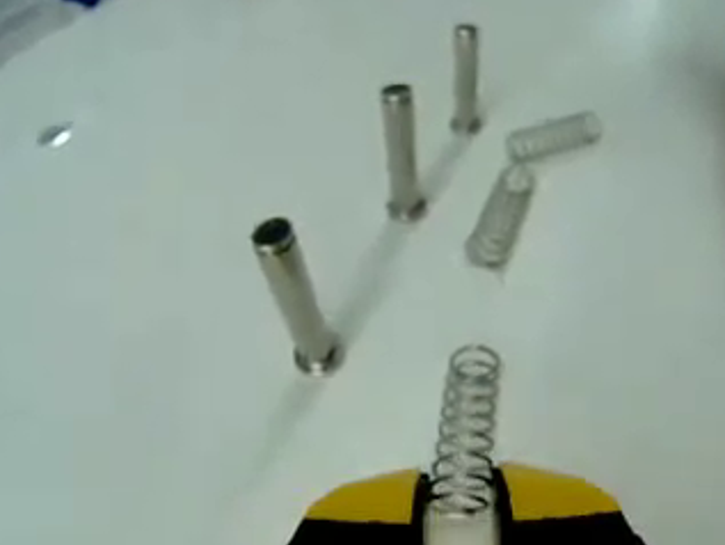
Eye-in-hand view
Along the camera's viewing axis, the surface at (321, 488) is 13.3 centimeters out.
Between the surface at (193, 92) and the surface at (163, 44), the nearer to the camera turns out to be the surface at (193, 92).
Taking the surface at (630, 340) as the reference, the surface at (657, 124) is farther away by 8.7 centimeters.
Going straight from the surface at (158, 397) to the surface at (163, 44) covers 43.1 centimeters.
Going straight from the surface at (657, 124) to the surface at (193, 92) covers 32.4 centimeters.
As the crow flies, the surface at (321, 488) to the surface at (630, 340) is 11.2 centimeters.
